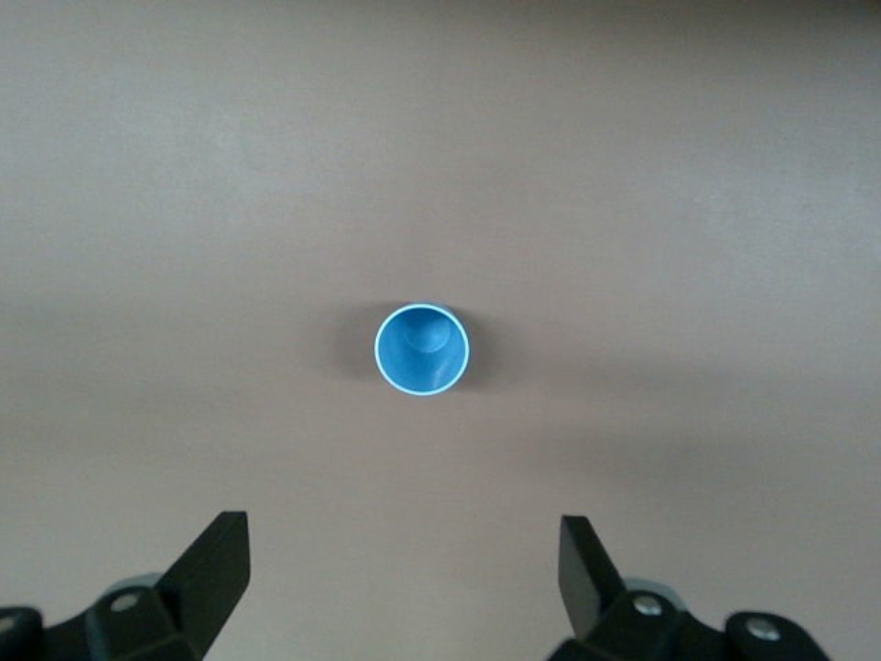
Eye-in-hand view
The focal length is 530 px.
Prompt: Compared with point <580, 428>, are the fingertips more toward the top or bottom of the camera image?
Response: Bottom.

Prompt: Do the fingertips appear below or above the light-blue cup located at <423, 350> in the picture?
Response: Below.

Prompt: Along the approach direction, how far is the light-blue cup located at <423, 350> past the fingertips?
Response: 38.9 cm.

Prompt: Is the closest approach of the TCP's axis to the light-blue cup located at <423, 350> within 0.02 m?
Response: Yep.

